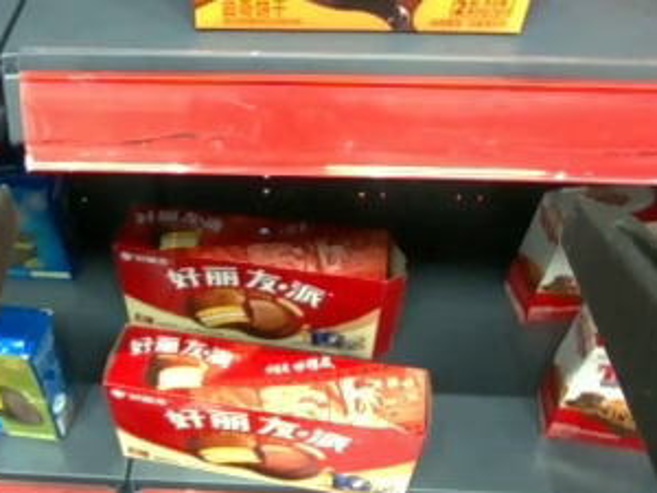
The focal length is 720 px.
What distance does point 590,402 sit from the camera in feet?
1.86

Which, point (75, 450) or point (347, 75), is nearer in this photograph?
point (347, 75)

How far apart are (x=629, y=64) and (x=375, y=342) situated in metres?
0.36

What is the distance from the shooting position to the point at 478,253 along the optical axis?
2.331 ft

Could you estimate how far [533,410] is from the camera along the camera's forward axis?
61.5cm

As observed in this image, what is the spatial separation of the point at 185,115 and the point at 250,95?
0.03 meters

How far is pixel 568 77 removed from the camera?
28.8 cm

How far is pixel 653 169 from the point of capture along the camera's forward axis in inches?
12.04

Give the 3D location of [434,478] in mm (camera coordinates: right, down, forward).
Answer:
(80, 182, 568)

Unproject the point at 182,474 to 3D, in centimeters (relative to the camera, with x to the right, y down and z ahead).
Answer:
(-11.5, 17.7, 54.0)

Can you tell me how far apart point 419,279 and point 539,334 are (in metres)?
0.12

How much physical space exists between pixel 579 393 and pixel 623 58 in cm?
33.8

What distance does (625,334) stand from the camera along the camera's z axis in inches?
4.42

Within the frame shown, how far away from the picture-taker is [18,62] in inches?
10.61

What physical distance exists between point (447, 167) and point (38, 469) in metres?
0.42

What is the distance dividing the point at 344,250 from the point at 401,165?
271 mm

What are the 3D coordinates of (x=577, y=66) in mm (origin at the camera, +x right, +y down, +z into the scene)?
(95, -70, 285)

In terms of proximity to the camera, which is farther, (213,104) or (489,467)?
(489,467)

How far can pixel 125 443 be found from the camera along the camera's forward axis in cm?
53.6

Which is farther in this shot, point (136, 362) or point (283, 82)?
point (136, 362)

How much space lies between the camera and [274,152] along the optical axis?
0.29m
